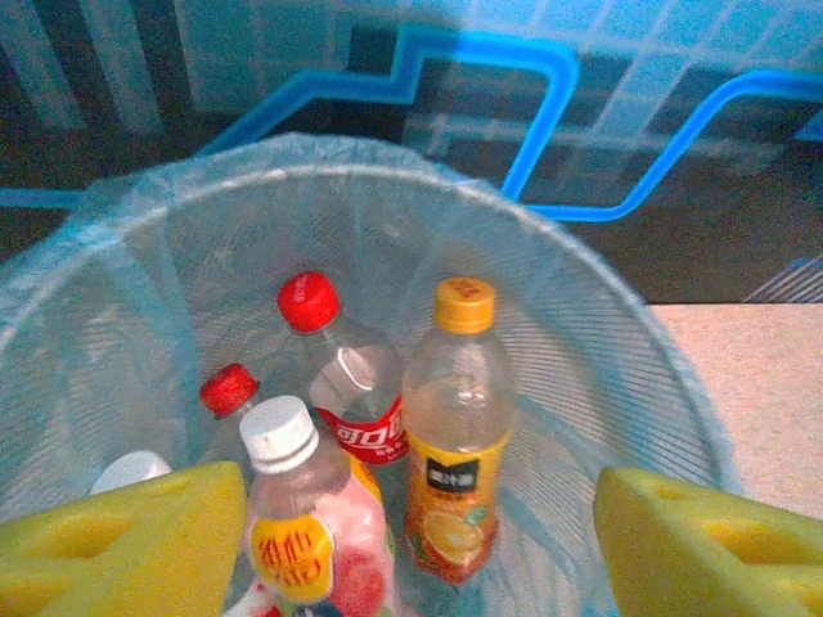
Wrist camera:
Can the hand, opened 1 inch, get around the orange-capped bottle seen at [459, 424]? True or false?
false

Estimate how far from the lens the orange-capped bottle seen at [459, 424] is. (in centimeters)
26.4 centimeters

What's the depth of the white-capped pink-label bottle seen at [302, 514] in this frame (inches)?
8.4 inches

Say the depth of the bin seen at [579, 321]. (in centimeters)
23.0 centimeters

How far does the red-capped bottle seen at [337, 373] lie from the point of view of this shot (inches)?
11.5 inches

